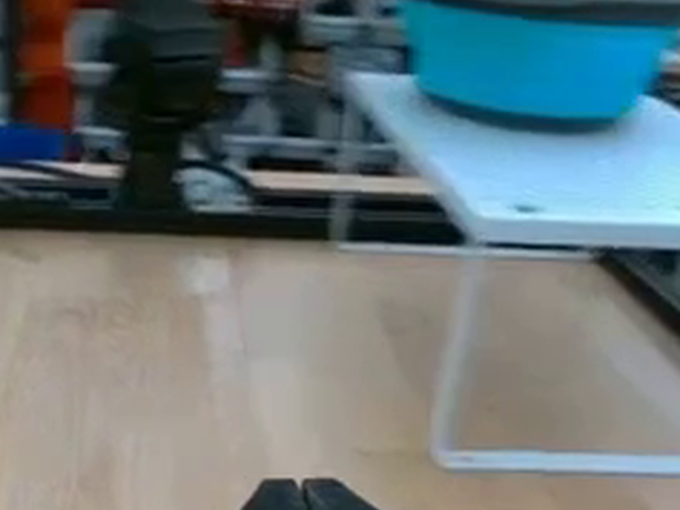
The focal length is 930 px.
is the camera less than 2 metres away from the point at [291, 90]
No
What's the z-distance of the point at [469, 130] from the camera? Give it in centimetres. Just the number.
57.7
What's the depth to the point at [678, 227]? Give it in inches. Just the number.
17.7
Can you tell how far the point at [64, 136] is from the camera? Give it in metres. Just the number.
2.527
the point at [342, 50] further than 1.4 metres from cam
Yes
